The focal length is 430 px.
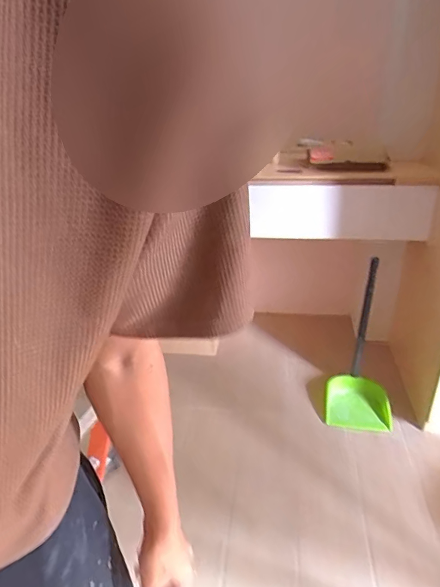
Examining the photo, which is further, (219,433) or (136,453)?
(219,433)

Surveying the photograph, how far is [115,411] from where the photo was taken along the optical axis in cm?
39.2

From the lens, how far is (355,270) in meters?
1.526

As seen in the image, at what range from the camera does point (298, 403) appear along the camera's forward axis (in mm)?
1648

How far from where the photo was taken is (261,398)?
1716mm

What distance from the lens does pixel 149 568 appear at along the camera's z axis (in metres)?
0.481

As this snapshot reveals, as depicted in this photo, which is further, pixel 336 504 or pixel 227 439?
pixel 227 439

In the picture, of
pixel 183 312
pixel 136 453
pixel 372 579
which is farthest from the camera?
pixel 372 579

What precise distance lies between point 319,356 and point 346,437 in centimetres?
40.1

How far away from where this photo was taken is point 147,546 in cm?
48.0

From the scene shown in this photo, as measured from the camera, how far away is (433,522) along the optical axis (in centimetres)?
122.1

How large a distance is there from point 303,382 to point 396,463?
0.475m

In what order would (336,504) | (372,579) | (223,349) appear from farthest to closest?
1. (223,349)
2. (336,504)
3. (372,579)

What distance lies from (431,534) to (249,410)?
2.366ft

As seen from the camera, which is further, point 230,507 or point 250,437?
point 250,437

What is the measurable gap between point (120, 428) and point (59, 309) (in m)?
0.233

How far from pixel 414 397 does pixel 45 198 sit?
1.770 m

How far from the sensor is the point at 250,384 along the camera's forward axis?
1788 mm

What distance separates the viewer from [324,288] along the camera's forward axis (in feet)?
5.443

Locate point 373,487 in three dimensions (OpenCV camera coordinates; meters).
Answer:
(0.467, 0.590, 1.313)

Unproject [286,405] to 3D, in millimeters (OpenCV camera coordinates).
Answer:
(255, 433, 1661)

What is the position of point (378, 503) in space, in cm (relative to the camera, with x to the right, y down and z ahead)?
(46.2, 61.2, 125.4)

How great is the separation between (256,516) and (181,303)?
3.961 ft
